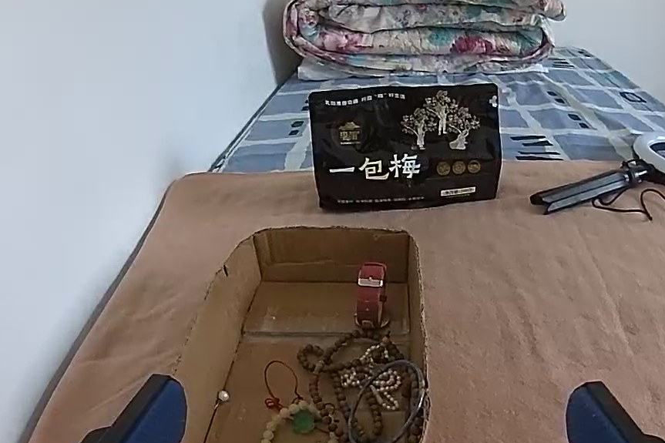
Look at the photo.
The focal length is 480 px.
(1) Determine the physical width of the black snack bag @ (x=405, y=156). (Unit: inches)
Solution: That'd be about 5.9 in.
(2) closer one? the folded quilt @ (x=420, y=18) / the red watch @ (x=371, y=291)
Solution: Looks like the red watch.
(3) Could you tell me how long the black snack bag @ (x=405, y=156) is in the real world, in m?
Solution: Roughly 0.239 m at its longest.
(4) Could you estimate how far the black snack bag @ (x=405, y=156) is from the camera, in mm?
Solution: Close to 580 mm.
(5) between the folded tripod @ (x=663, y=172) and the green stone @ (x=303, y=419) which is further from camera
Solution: The folded tripod is the more distant one.
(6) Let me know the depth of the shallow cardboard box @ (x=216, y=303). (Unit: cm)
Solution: Close to 40.0 cm.
